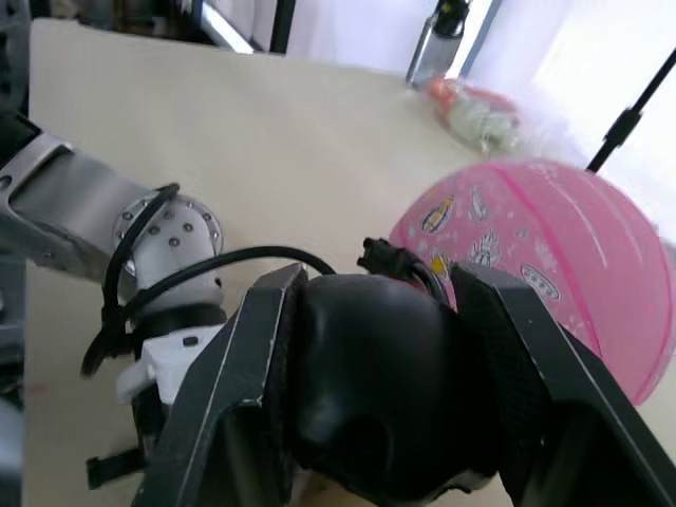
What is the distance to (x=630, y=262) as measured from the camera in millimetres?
218

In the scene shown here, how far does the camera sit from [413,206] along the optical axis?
0.276 m

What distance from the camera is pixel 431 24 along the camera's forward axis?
33.16 inches

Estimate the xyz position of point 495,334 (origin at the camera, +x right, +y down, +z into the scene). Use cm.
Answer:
(2.7, 1.5, 7.1)

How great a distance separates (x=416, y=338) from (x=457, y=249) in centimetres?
16.3

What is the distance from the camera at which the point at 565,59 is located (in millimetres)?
863

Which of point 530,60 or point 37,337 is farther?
point 530,60

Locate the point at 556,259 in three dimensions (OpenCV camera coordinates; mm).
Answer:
(112, 5, 210)

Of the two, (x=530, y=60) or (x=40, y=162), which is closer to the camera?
(x=40, y=162)

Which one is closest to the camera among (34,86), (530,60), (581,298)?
(581,298)

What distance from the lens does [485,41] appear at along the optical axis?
1033mm

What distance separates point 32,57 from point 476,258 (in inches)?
24.90

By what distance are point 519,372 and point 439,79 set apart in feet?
2.644

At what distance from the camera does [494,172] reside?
0.253 metres

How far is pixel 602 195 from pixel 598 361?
0.218 meters

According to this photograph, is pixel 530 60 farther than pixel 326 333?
Yes

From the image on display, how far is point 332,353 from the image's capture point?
71mm

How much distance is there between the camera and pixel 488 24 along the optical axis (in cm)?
101.1

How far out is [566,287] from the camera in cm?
20.7

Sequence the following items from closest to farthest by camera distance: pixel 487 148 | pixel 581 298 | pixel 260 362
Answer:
pixel 260 362, pixel 581 298, pixel 487 148

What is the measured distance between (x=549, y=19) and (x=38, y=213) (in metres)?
1.033

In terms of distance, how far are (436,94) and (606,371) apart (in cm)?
77.0

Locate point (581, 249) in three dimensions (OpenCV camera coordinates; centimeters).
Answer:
(12.7, 0.0, 21.3)
